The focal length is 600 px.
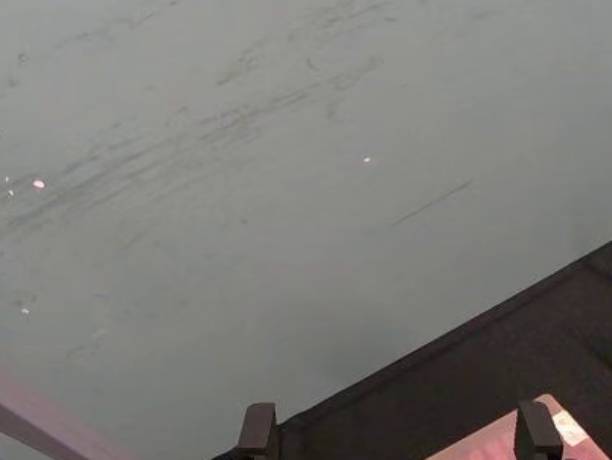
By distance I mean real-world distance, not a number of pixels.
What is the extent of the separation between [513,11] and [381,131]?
20.4 centimetres

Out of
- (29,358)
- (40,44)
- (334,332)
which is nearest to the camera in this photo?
(40,44)

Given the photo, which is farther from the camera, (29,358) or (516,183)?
(516,183)

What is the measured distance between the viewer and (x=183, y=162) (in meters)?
0.62

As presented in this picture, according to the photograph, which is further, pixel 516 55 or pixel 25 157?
pixel 516 55

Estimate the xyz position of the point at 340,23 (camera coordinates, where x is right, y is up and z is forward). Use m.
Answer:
(0.036, 0.216, 0.615)

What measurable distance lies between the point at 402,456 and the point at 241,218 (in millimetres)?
322

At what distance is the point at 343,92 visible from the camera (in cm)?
63.4

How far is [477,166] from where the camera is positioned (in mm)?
685

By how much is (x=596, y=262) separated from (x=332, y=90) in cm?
31.5

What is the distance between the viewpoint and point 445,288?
0.72 metres

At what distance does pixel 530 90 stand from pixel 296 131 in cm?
28.1

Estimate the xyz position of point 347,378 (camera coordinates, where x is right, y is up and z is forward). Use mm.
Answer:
(50, -173, 713)

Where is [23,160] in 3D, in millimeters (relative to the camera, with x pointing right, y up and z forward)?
(-269, 67, 596)

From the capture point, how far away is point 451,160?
2.220ft

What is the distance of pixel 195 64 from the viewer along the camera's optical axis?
0.60 metres

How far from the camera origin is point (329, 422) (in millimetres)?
442

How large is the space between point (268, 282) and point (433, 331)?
0.21 m

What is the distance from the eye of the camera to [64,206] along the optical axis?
61.1 centimetres

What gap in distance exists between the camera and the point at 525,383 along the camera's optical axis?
15.96 inches

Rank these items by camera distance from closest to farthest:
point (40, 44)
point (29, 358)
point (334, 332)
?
1. point (40, 44)
2. point (29, 358)
3. point (334, 332)

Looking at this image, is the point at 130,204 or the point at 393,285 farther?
the point at 393,285

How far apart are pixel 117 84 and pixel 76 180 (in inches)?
4.03
